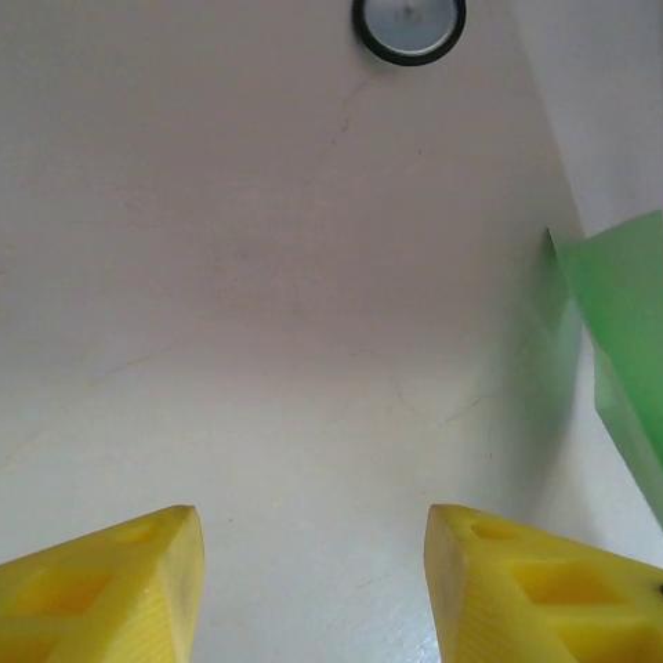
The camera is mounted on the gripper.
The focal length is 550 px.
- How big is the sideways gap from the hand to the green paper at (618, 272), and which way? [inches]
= 6.5 to the right
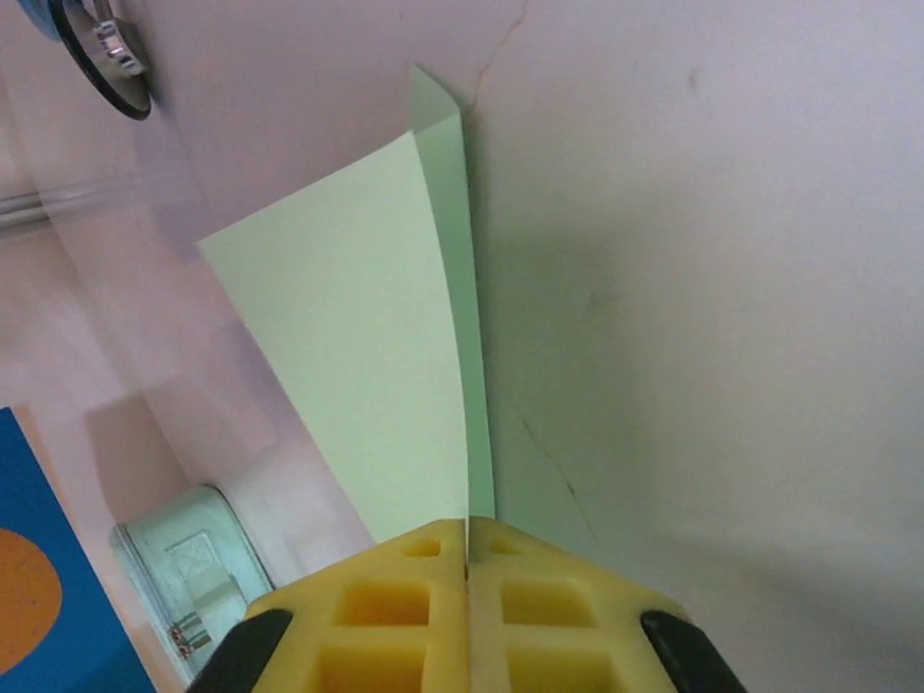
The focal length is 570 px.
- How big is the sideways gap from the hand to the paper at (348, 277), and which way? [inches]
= 1.3 to the left
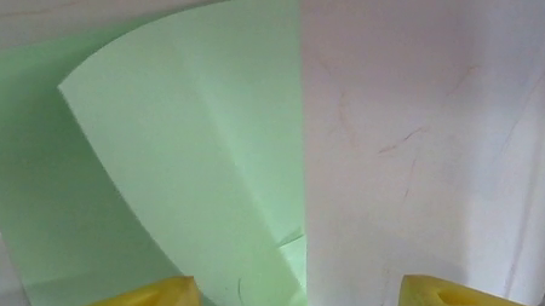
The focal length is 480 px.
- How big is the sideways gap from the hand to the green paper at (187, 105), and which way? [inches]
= 1.3 to the left
